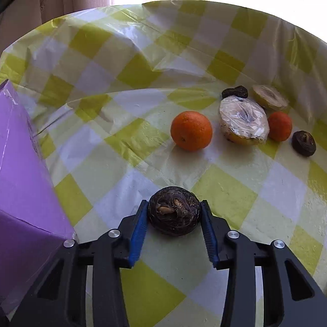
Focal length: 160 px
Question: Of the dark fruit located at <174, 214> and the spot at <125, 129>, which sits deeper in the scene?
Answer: Probably the spot at <125, 129>.

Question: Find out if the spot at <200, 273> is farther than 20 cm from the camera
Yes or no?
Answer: No

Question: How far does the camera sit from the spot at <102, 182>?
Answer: About 14.7 cm.

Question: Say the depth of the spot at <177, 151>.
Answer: I'd say 16.4 cm.

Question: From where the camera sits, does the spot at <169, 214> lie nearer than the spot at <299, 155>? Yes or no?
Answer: Yes

